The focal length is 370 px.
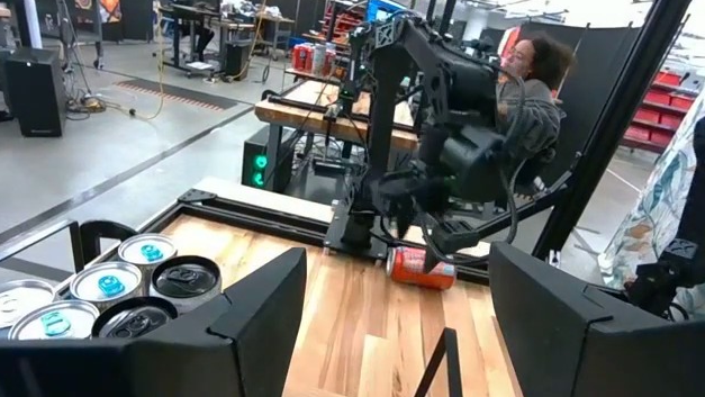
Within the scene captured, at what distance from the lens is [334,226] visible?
2.572ft

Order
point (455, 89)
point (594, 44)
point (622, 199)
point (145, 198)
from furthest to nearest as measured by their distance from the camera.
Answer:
point (622, 199), point (594, 44), point (145, 198), point (455, 89)

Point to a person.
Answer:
[534, 73]

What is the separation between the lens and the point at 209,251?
2.187 ft

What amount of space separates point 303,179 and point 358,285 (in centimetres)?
216.6

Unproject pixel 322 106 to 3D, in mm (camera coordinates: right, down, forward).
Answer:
(-156, -472, 1872)

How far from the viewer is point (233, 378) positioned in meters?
0.061

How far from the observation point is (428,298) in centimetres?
66.3

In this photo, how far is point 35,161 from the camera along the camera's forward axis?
2559mm

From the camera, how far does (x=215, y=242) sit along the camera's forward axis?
2.276 feet

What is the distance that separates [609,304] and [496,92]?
428 mm

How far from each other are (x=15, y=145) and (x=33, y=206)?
3.213 feet

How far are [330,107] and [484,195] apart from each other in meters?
1.558

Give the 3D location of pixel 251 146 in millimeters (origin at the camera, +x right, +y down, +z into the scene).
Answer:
(-618, -315, 2231)

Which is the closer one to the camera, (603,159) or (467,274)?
(603,159)

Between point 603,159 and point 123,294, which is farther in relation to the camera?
point 603,159

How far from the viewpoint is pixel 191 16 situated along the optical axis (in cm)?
506.5

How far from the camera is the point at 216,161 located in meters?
3.135
